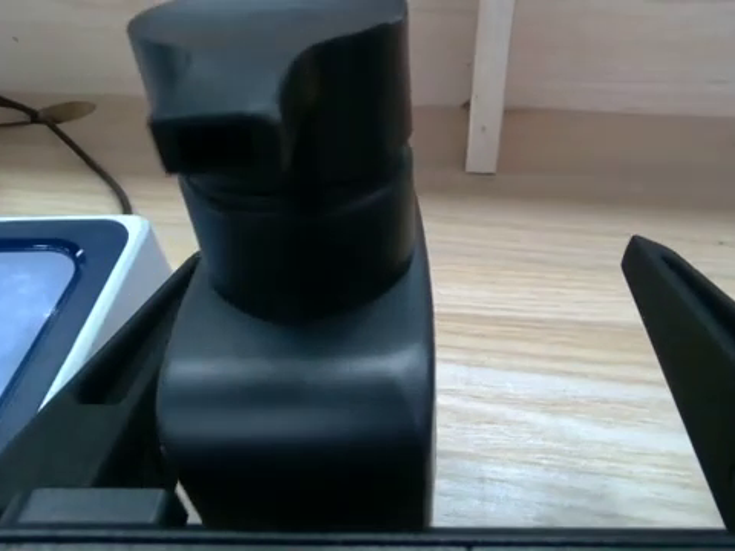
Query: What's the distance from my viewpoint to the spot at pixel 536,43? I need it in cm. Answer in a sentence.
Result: The z-distance from the camera to the spot at pixel 536,43 is 32.6 centimetres.
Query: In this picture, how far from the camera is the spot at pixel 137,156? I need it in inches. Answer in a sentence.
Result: The distance between the lens and the spot at pixel 137,156 is 13.5 inches.
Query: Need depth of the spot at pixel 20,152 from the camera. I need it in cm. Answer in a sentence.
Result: The camera sees the spot at pixel 20,152 at a depth of 36.4 centimetres.
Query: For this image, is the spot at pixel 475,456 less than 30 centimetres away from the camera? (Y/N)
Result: Y.
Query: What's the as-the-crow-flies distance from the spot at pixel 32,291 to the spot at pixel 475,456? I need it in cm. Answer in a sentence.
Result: The Euclidean distance from the spot at pixel 32,291 to the spot at pixel 475,456 measures 13.7 centimetres.
